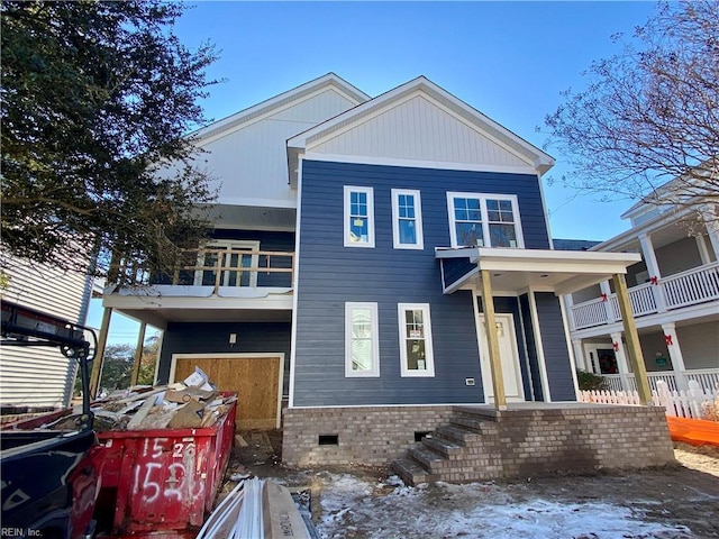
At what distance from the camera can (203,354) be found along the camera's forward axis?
1008cm

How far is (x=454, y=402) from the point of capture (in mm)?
8078

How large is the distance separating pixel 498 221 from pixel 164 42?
27.3 ft

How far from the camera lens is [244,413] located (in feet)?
32.2

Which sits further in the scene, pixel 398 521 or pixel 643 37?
pixel 643 37

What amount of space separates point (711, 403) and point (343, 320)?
8.32 m

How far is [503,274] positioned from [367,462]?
4.81 m

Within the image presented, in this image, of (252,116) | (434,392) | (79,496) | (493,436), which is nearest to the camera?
(79,496)

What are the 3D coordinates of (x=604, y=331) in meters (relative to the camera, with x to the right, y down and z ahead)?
(9.40, 2.39, 13.94)

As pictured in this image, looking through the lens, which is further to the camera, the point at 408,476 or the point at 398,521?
the point at 408,476

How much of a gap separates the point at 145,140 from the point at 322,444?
21.8ft

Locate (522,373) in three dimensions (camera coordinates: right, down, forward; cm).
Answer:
(395, 251, 879)

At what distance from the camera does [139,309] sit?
27.7 feet

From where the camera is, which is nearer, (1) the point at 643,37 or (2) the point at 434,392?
(1) the point at 643,37

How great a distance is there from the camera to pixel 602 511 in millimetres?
4441

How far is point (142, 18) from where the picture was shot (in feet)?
19.6

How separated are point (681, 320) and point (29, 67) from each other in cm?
1624

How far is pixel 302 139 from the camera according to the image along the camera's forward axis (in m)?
9.21

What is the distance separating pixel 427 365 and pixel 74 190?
7294mm

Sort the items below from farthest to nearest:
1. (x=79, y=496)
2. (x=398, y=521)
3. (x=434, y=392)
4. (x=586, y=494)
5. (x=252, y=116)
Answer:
(x=252, y=116) → (x=434, y=392) → (x=586, y=494) → (x=398, y=521) → (x=79, y=496)

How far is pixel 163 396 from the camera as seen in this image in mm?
4766

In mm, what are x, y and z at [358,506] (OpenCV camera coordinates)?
(-8, 3176, 4863)

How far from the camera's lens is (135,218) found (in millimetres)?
6156
